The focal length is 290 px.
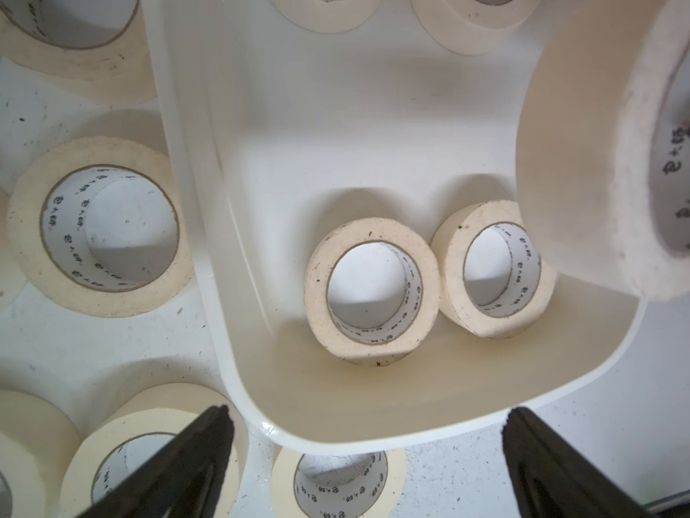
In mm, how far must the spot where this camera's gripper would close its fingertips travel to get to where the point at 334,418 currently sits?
118

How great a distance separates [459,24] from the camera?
22.6cm

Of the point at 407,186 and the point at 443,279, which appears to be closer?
the point at 443,279

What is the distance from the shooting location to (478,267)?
0.279 m

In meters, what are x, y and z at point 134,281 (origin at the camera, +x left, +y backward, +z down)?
(0.165, -0.243, 0.017)

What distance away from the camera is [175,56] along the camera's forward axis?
15.9 cm

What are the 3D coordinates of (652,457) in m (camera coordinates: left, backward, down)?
(-0.396, -0.337, 0.239)

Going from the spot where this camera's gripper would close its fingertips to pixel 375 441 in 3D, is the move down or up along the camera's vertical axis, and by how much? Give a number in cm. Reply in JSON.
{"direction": "down", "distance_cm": 6.0}

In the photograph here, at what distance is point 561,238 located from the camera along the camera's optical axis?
109mm

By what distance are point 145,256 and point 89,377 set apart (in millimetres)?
100

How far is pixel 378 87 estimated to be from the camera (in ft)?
0.827

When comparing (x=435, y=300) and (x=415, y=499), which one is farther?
(x=415, y=499)

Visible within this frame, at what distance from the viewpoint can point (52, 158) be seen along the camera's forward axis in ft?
0.654

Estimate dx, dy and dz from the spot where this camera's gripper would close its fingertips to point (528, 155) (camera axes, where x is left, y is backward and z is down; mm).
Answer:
(-66, -16, -89)

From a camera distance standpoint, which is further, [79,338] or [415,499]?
[415,499]

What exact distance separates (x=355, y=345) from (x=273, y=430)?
0.081 metres

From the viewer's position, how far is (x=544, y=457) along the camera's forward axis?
0.230 feet

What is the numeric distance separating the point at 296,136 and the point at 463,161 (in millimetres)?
157

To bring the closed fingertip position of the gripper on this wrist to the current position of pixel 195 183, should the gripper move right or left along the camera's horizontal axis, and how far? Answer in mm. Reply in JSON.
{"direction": "left", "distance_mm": 87}

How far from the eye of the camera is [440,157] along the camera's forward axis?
0.868 feet

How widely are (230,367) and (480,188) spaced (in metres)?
0.254

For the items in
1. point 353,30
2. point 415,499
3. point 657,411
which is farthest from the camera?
point 657,411

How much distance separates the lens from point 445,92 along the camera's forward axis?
10.23 inches

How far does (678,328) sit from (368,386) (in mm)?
408

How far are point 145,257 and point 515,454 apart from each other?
0.269 metres

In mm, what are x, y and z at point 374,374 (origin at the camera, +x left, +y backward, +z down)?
(-25, -239, 89)

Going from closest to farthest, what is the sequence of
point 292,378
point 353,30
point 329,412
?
point 329,412 → point 292,378 → point 353,30
